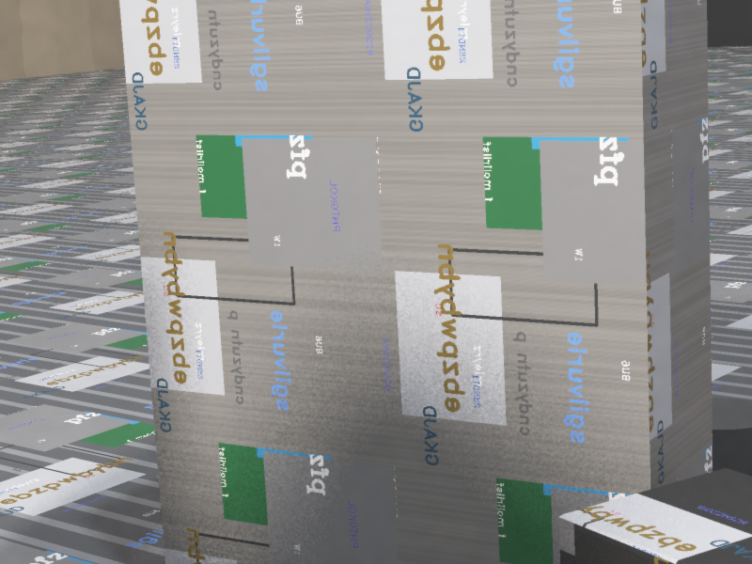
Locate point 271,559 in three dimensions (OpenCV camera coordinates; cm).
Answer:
(-3.7, 9.8, 56.1)

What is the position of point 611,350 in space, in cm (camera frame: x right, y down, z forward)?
(7.1, 2.1, 47.9)

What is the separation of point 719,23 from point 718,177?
2.541 meters

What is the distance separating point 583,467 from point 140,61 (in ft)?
0.675

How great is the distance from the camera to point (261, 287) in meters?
0.541

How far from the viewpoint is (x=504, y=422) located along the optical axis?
0.503 metres

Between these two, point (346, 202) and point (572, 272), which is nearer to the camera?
point (572, 272)

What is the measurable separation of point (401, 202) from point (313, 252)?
39 mm

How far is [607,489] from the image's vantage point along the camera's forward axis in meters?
0.489

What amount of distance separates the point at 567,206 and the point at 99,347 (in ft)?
2.033

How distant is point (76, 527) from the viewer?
2.285ft

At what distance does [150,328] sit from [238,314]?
0.040 meters

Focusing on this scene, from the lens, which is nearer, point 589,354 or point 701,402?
point 589,354

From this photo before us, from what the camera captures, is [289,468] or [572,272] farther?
[289,468]

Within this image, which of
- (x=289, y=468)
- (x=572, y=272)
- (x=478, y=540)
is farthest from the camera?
(x=289, y=468)

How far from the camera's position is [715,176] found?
5.584 feet

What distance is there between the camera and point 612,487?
488mm

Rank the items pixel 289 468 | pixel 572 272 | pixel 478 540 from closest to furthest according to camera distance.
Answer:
pixel 572 272, pixel 478 540, pixel 289 468

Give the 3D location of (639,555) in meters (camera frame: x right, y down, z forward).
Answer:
(0.070, 0.072, 0.420)

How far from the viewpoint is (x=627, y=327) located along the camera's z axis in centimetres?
47.5

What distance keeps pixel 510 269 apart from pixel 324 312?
0.072 metres

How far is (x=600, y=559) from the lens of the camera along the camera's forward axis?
0.435 metres

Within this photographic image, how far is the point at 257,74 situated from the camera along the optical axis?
1.723ft
